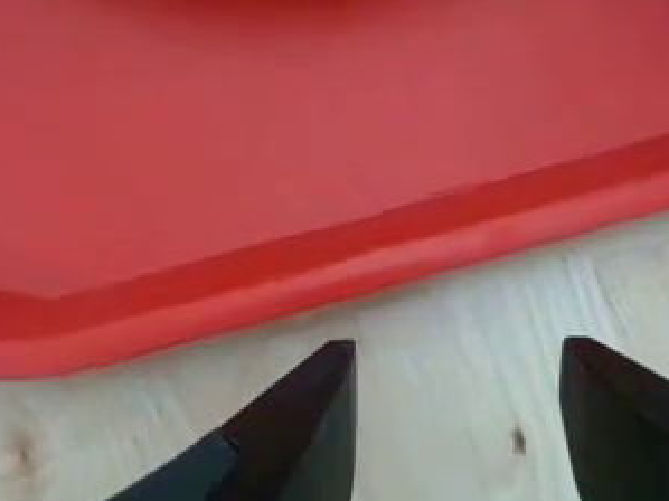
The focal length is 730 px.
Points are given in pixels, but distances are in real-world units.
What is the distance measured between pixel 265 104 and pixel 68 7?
0.203 feet

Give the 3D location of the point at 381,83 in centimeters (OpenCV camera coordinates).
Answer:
(1.3, -4.6, 19.9)

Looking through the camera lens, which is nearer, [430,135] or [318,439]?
[318,439]

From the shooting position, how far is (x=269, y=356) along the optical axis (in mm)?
190

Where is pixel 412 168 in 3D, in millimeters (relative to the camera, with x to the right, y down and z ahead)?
(22, -22, 196)

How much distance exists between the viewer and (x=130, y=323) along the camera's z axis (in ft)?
0.550

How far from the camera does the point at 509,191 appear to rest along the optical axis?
185 mm

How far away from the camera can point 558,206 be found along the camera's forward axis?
0.549 feet

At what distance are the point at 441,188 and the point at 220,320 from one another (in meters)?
0.070

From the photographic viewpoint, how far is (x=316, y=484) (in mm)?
76

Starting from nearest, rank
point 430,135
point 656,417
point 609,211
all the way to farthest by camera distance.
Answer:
point 656,417
point 609,211
point 430,135

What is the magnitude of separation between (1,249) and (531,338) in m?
0.142

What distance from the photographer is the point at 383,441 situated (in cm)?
18.7

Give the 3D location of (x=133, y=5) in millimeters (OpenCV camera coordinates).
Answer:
(-56, -68, 204)

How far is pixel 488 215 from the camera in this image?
0.565 ft

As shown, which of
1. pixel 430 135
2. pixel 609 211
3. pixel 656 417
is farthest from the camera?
pixel 430 135

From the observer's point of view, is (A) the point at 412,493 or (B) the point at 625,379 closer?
(B) the point at 625,379

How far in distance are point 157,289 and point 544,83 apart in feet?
0.388

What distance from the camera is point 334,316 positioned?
19.2 centimetres

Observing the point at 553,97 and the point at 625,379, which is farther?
the point at 553,97

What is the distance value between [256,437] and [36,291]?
0.139m

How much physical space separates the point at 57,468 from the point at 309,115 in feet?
0.369

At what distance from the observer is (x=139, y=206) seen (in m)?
0.196
